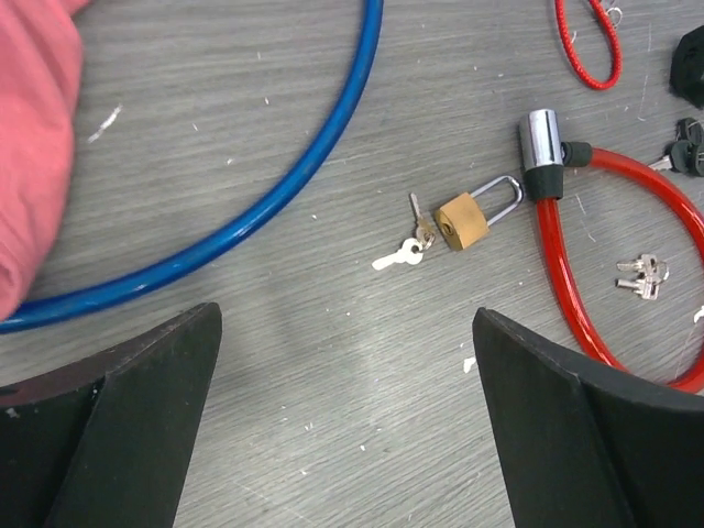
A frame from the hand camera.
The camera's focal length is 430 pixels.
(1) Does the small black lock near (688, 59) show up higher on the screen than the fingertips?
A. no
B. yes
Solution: B.
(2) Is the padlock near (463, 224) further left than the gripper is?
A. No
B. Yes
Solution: A.
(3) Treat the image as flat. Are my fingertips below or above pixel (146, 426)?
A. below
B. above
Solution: B.
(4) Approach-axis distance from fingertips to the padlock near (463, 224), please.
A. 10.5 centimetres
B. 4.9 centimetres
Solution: A.
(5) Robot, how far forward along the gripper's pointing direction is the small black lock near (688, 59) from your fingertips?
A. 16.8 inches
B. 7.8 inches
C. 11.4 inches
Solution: C.
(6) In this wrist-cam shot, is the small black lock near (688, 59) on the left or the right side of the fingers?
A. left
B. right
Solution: B.
